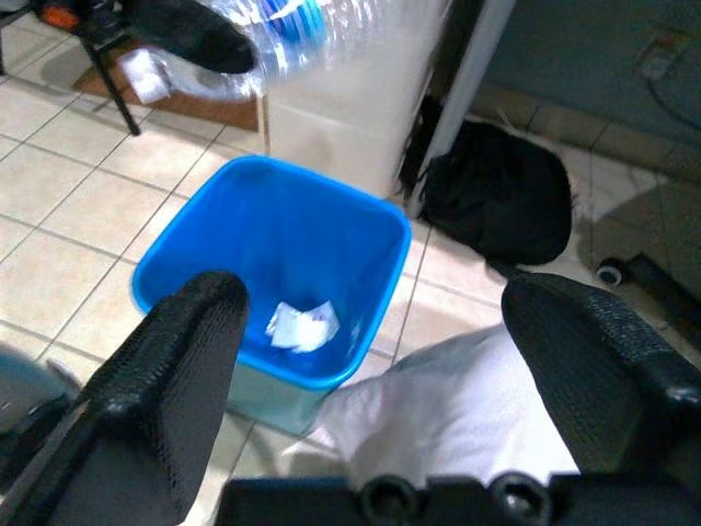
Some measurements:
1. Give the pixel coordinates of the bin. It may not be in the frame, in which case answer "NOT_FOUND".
x=176, y=258
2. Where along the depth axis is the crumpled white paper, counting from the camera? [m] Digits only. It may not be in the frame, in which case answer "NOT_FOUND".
0.768
